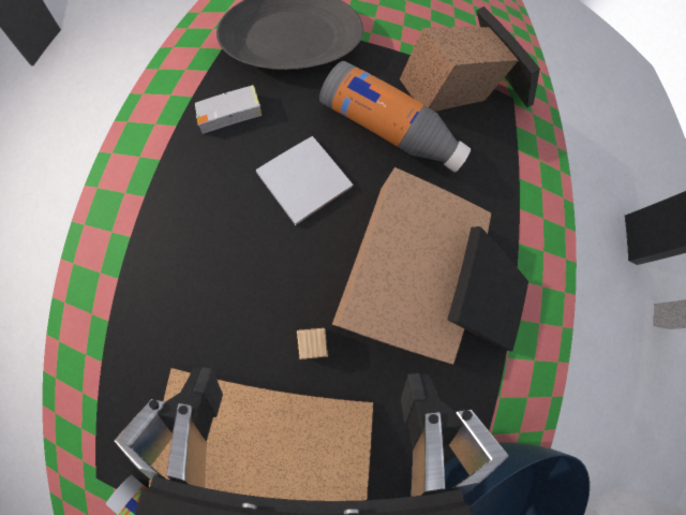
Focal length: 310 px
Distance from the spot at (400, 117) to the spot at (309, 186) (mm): 105 mm
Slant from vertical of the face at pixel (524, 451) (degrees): 5°
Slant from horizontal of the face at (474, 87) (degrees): 90°
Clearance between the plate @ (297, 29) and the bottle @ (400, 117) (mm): 20 mm
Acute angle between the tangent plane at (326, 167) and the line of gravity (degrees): 90°
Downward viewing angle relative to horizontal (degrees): 76°
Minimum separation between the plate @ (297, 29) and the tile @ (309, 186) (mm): 82 mm
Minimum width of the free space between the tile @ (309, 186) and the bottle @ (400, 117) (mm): 36 mm
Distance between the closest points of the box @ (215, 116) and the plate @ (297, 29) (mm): 23 mm
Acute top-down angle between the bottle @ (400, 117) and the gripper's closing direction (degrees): 31°
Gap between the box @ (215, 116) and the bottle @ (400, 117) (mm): 59 mm
